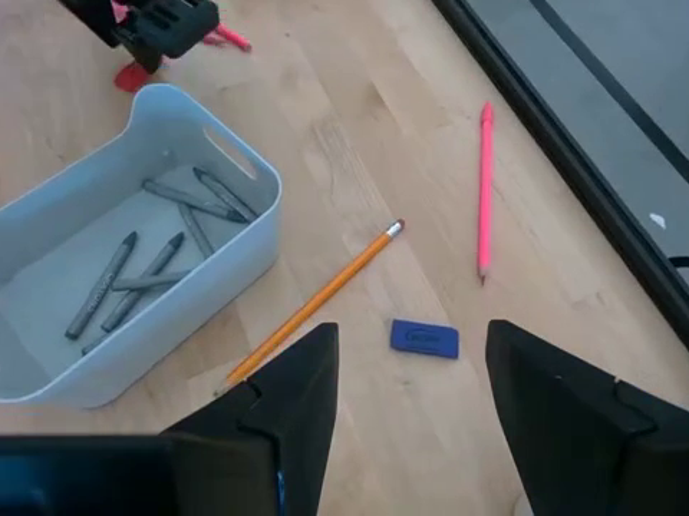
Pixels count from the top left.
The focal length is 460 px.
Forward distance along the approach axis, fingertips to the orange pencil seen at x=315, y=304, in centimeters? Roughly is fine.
About 21 cm.
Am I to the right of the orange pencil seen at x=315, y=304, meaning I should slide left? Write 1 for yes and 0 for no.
1
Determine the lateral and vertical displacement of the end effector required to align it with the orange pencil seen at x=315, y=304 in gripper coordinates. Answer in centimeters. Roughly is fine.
Left 5 cm, down 9 cm.
